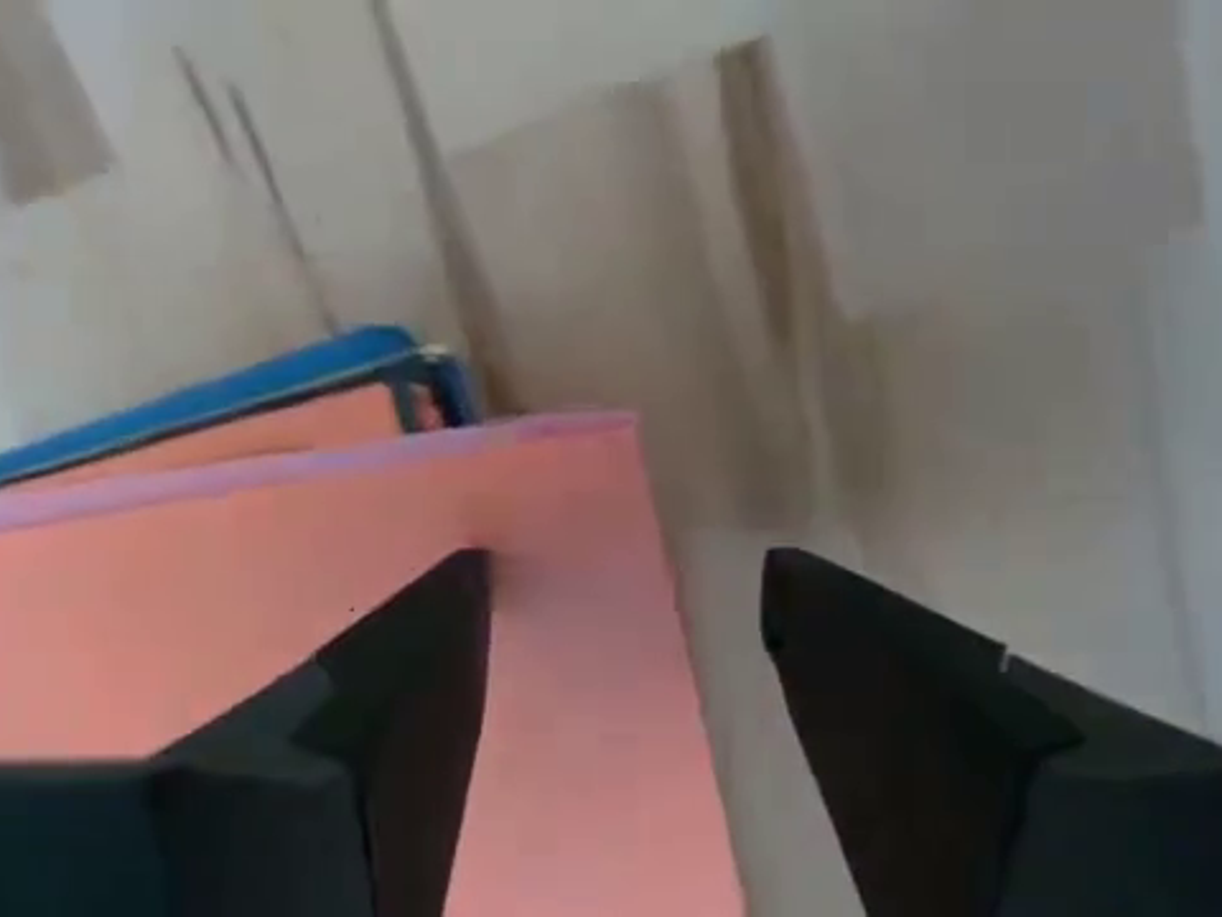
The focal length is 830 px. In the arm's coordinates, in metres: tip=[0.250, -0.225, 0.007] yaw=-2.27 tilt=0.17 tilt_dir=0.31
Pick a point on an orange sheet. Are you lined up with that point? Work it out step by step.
Orange sheet: at (126, 635)
Spot straight below the gripper: (640, 581)
Gap right in the picture ≈ -0.076 m
Gap up in the picture ≈ -0.012 m
Picture right, in the arm's axes = (cos(yaw), sin(yaw)) = (cos(-2.27), sin(-2.27)) = (-0.644, -0.765)
Picture up, in the arm's axes = (-sin(yaw), cos(yaw)) = (0.765, -0.644)
Move = gap right * picture right + gap up * picture up = -0.076 * (-0.644, -0.765) + (-0.012) * (0.765, -0.644) = (0.040, 0.066) m
Goal = tip + move = (0.250, -0.225) + (0.040, 0.066) = (0.290, -0.159) m
Distance to move = sqrt(0.040^2 + 0.066^2) = 0.077 m
Lined up (within 0.02 m)? 0.077 >= 0.02, so no
